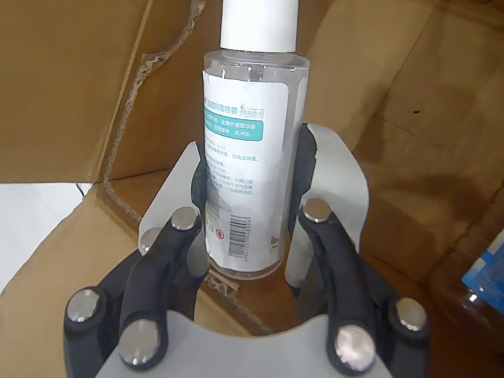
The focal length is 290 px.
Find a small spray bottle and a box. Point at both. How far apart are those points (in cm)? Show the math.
Small spray bottle: at (255, 81), depth ≈ 8.8 cm
Box: at (73, 32), depth ≈ 12.9 cm
Offset in the image plane ≈ 8.9 cm
Depth offset = 12.9 - 8.8 = 4.1 cm
Straight-line distance = √(offset in the image plane² + depth offset²) = √(8.9² + 4.1²) = 9.8 cm
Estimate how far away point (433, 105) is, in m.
0.225
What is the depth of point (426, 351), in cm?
6.1
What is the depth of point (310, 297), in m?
0.077
